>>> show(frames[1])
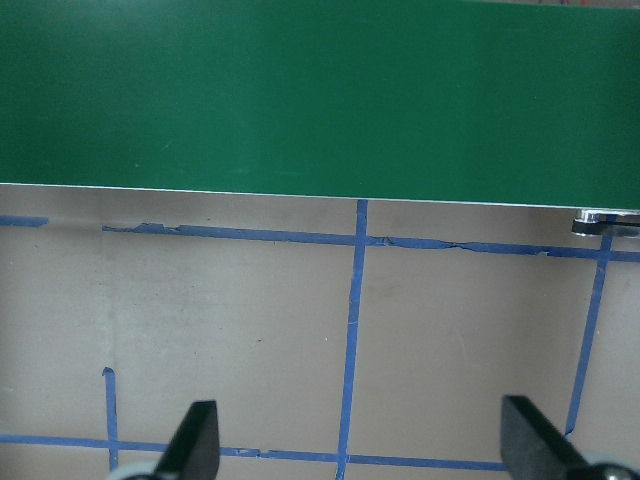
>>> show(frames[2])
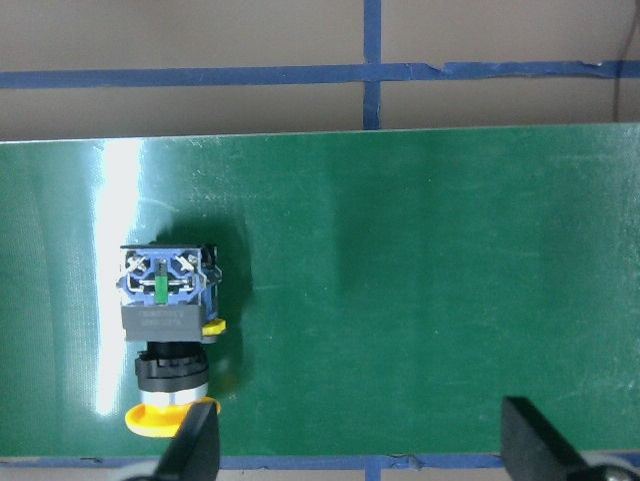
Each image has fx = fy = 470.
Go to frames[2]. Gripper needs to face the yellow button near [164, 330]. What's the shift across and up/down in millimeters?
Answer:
78mm to the left and 16mm up.
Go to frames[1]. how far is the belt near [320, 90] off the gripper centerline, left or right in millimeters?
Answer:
14mm to the left.
